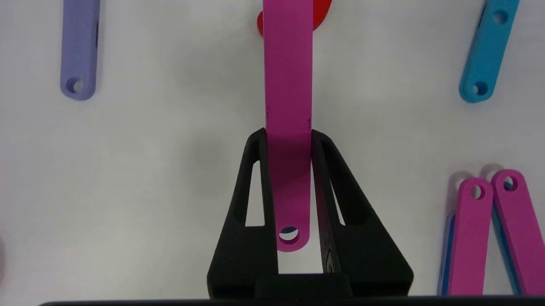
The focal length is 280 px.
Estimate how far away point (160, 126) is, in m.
0.178
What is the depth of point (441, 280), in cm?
17.7
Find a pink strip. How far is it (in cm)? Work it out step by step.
Pixel: (288, 84)
Endpoints: (266, 125), (311, 126)
Apparent size = sqrt((311 - 266)**2 + (126 - 125)**2) = 45 px
Actual size ~ 1.9 cm
Depth = focal length * actual size / apparent size = 280 * 1.9 / 45 = 11.8 cm
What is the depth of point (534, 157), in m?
0.184
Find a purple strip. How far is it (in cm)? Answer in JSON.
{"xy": [80, 46], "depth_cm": 17.3}
